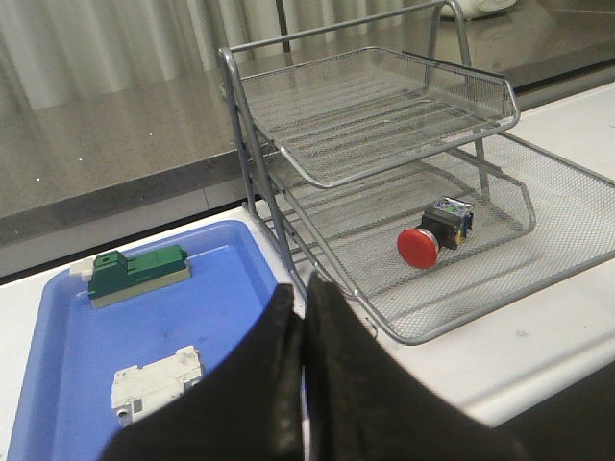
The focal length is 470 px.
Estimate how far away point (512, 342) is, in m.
0.435
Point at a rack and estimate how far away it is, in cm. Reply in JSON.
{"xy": [353, 138], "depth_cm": 52.8}
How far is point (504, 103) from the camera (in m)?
0.505
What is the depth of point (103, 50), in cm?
117.2
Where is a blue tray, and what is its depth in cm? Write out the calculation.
Pixel: (82, 341)
Endpoints: (17, 410), (250, 234)
Apparent size = sqrt((250 - 17)**2 + (410 - 234)**2) = 292 px
Physical size ~ 30.7 cm
Distance = focal length * physical size / apparent size = 470 * 30.7 / 292 = 49.4 cm
